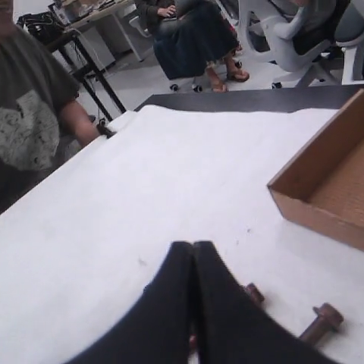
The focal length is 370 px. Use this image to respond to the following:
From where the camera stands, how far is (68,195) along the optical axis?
0.60 meters

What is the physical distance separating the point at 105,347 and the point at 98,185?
526 mm

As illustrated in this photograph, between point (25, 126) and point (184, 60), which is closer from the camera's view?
point (25, 126)

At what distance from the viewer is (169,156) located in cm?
54.1

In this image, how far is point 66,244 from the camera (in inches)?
19.01

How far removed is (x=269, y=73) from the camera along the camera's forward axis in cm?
265.8

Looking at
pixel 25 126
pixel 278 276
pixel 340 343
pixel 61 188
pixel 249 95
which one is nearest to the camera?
pixel 340 343

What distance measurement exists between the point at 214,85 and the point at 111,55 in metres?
3.32

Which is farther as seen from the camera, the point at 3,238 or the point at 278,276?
the point at 3,238

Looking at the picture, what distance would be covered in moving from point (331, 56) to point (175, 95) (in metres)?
1.52

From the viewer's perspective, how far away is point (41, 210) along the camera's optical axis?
60.7 cm

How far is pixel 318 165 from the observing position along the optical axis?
34.1cm

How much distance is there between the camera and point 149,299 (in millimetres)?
83

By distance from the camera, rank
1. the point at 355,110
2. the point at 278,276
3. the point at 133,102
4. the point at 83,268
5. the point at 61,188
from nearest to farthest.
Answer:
1. the point at 278,276
2. the point at 355,110
3. the point at 83,268
4. the point at 61,188
5. the point at 133,102

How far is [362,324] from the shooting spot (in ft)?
0.77

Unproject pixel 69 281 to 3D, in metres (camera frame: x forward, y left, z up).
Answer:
(0.419, 0.124, -0.108)

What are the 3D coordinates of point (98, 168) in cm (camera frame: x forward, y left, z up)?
(63.0, 14.0, 2.3)

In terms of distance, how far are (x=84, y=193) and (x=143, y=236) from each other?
7.81 inches

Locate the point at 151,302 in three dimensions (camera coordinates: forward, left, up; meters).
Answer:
(0.082, 0.007, -0.026)

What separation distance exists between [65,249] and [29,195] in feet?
0.82

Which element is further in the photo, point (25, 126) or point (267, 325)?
point (25, 126)

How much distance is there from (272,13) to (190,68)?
4.199 feet

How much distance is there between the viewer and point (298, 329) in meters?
0.25
